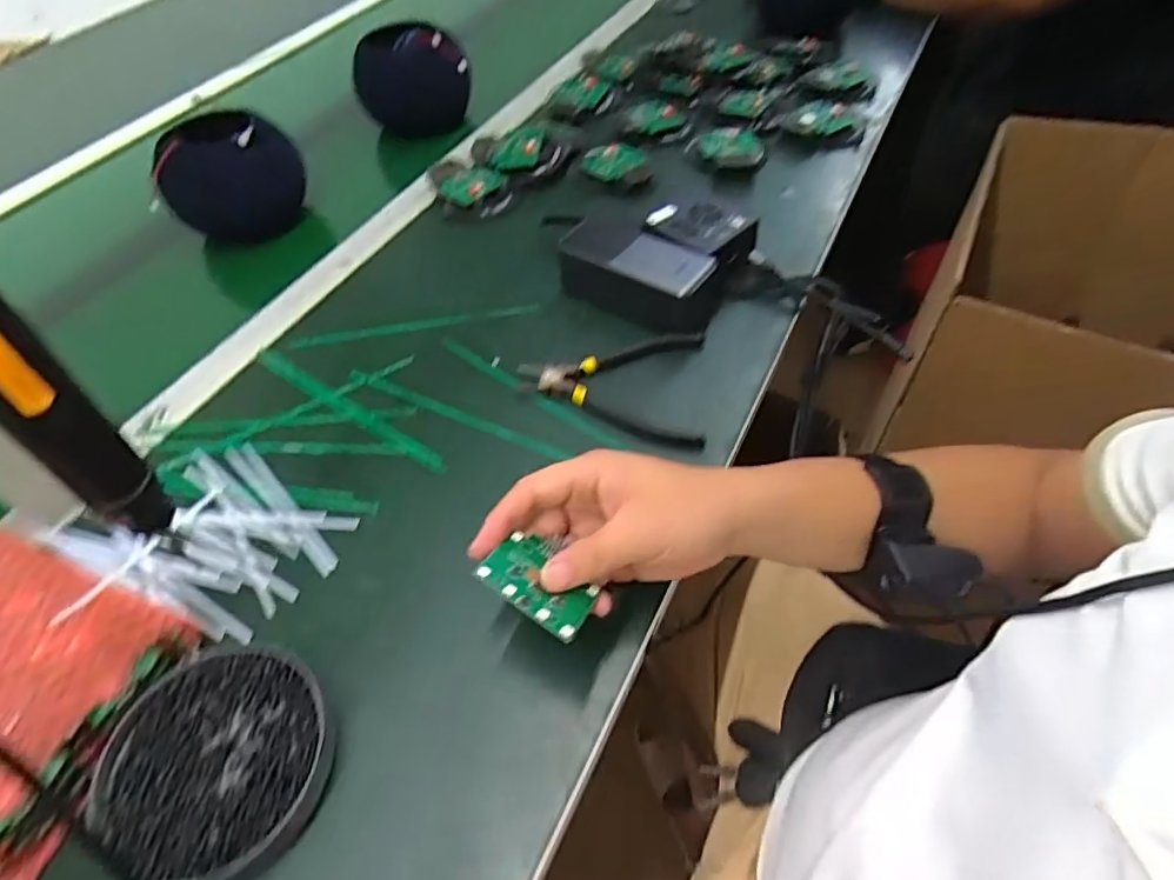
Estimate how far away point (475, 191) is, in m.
0.685
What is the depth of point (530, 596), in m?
0.346
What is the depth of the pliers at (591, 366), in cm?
50.7
